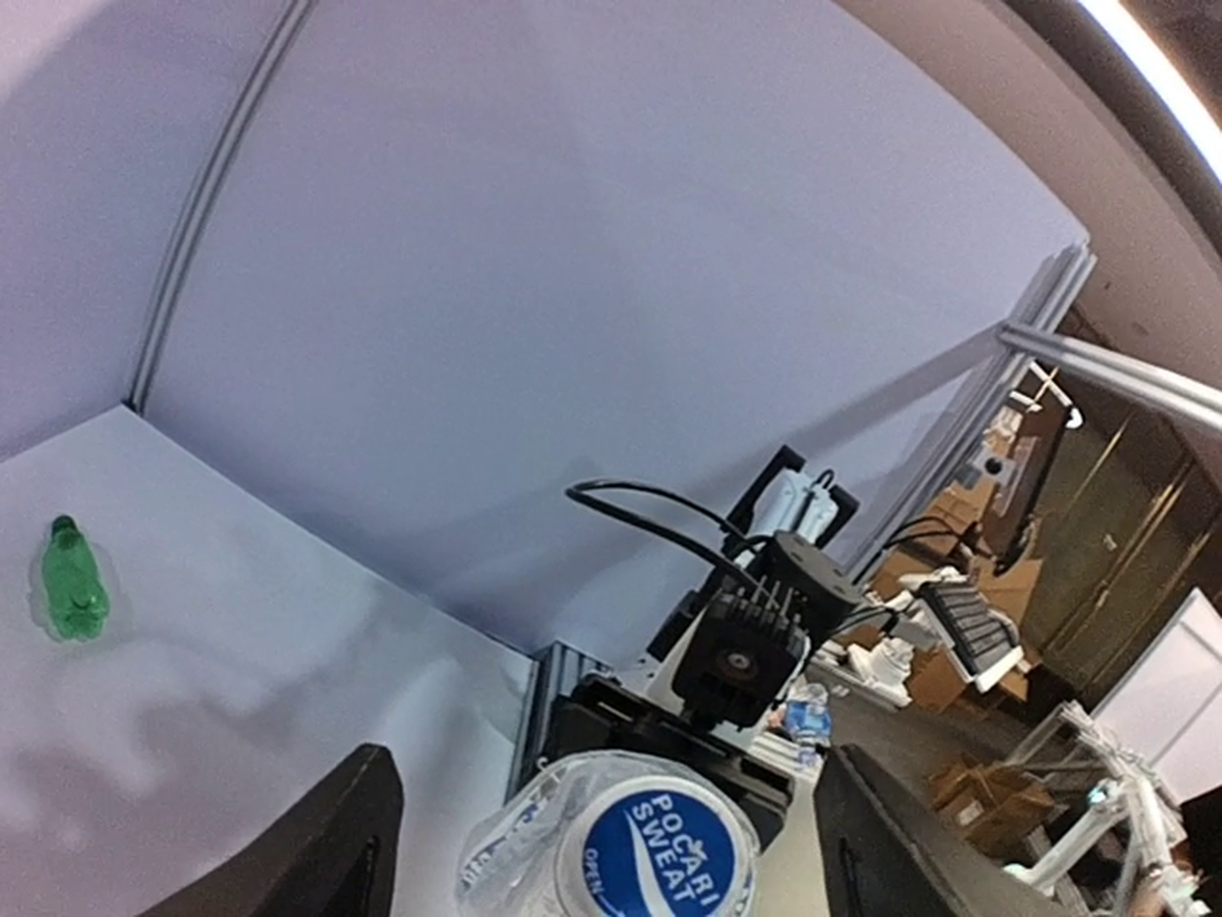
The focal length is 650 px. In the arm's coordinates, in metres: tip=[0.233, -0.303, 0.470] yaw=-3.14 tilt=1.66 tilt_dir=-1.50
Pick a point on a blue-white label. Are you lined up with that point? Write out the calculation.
Blue-white label: at (659, 849)
Where the gripper would land if lowered vertically: (608, 785)
Offset right in the image ≈ 0.010 m
Offset up in the image ≈ -0.008 m
Image right, in the arm's axes = (cos(yaw), sin(yaw)) = (cos(-3.14), sin(-3.14)) = (-1.000, -0.002)
Image up, in the arm's axes = (-sin(yaw), cos(yaw)) = (0.002, -1.000)
Move = offset right · image right + offset up · image up = 0.010 · (-1.000, -0.002) + (-0.008) · (0.002, -1.000) = (-0.010, 0.008) m
New position = tip + move = (0.233, -0.303) + (-0.010, 0.008) = (0.223, -0.295) m
Distance to move = √((-0.010)² + 0.008²) = 0.013 m
Lined up (within 0.02 m)? 0.013 < 0.02, so yes
